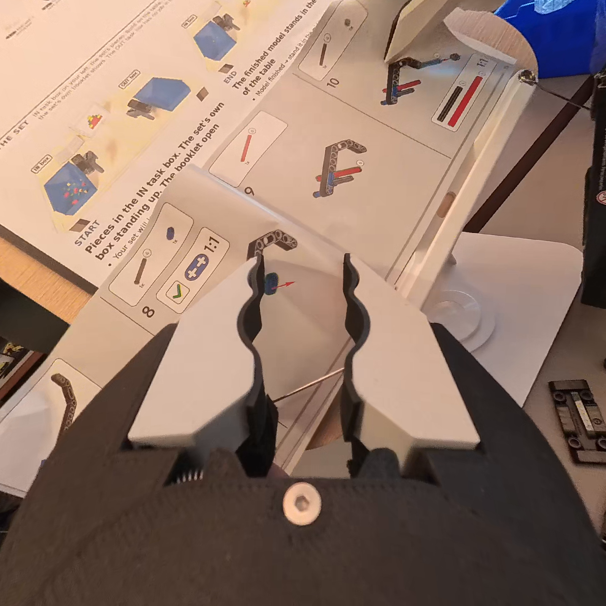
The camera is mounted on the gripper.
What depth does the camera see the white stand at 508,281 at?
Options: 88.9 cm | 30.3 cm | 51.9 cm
30.3 cm

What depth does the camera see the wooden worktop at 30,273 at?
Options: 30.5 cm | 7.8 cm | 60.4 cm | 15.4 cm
15.4 cm

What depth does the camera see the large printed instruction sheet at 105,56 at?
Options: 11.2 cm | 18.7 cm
18.7 cm

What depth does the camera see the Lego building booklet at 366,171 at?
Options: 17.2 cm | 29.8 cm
17.2 cm

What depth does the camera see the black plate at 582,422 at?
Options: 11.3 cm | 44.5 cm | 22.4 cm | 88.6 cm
22.4 cm

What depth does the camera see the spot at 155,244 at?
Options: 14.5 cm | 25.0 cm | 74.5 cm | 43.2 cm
14.5 cm

